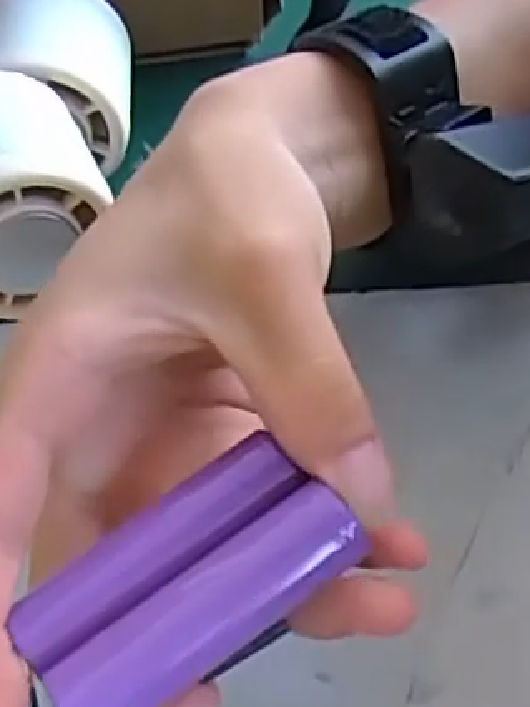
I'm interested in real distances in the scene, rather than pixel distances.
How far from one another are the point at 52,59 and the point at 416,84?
0.480ft

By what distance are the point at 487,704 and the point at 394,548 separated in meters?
0.07

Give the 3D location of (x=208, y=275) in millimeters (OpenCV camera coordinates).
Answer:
(-11, -15, 198)

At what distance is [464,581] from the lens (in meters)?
0.26

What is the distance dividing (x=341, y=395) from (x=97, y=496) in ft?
0.20

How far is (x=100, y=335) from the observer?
19.7 centimetres

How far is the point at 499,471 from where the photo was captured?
0.28 meters

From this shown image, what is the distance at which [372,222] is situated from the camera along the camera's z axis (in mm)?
289

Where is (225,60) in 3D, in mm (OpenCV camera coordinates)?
(-17, -118, 416)

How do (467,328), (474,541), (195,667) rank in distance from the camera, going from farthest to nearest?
(467,328), (474,541), (195,667)

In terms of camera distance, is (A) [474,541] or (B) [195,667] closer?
(B) [195,667]

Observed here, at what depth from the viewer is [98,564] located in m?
0.19

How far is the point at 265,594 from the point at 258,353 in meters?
0.05

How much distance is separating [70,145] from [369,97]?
3.86 inches

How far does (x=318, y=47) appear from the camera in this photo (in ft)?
0.91

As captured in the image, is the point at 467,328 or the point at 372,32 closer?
the point at 372,32

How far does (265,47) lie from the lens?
41.4 centimetres

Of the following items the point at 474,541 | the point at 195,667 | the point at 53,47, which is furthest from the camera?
the point at 53,47

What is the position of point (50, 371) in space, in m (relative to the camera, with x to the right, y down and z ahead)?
(-0.042, 0.004, 0.193)

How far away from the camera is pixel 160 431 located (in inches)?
8.69

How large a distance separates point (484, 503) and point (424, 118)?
0.11 metres

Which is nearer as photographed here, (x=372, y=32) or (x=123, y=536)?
(x=123, y=536)

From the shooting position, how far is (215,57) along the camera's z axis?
414 millimetres
